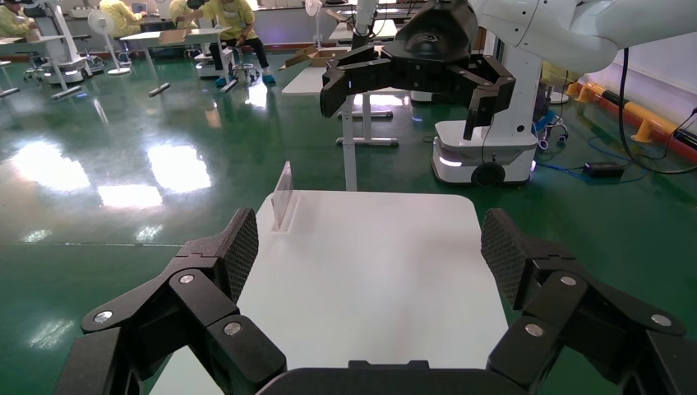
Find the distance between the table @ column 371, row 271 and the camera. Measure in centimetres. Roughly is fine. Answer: About 76 centimetres.
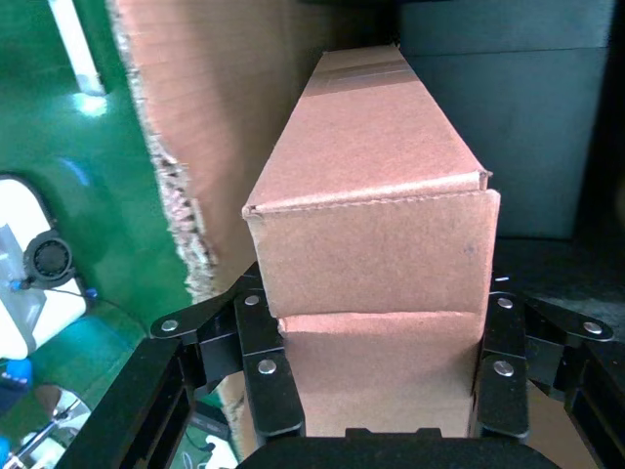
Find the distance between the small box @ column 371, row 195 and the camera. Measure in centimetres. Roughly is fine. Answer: About 10 centimetres.
